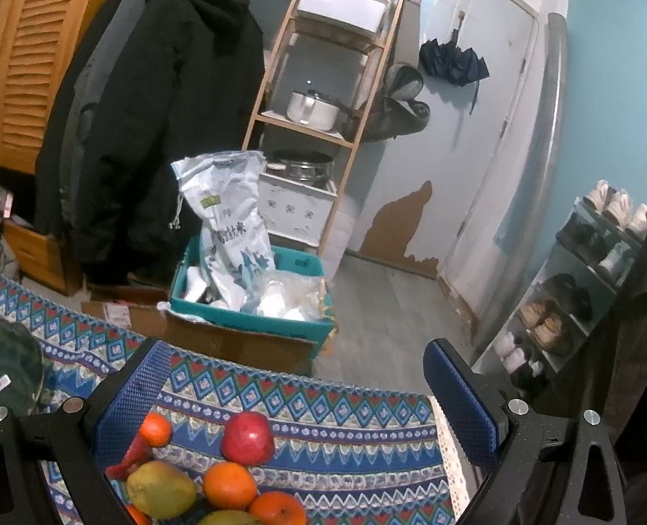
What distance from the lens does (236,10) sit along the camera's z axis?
0.55m

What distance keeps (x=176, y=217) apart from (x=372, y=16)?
26.60 inches

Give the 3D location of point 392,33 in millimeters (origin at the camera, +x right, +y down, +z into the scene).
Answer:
(205, -625, 658)

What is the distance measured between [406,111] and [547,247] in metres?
1.00

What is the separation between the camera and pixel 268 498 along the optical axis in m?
0.26

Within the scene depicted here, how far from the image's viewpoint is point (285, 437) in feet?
1.25

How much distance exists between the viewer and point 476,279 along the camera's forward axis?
1.66 m

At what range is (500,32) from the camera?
117.0 centimetres

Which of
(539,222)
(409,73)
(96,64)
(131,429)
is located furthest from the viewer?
(539,222)

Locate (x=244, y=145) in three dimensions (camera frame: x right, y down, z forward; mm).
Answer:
(-204, -307, 743)

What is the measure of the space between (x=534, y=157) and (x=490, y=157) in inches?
12.87

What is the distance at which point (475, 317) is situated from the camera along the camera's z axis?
1.61 m

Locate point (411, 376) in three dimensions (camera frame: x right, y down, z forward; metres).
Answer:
(0.349, 0.444, 1.113)

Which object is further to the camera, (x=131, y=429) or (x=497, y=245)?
(x=497, y=245)

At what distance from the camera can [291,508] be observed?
0.25 meters

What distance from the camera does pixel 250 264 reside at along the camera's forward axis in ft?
2.21

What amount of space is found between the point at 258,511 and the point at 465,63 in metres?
1.72

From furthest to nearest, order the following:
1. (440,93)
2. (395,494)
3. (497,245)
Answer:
(497,245), (440,93), (395,494)

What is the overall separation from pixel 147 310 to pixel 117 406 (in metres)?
0.79

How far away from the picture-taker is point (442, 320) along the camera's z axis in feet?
5.05

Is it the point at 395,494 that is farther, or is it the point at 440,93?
the point at 440,93

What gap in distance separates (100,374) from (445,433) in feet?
1.76

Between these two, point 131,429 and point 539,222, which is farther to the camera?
point 539,222
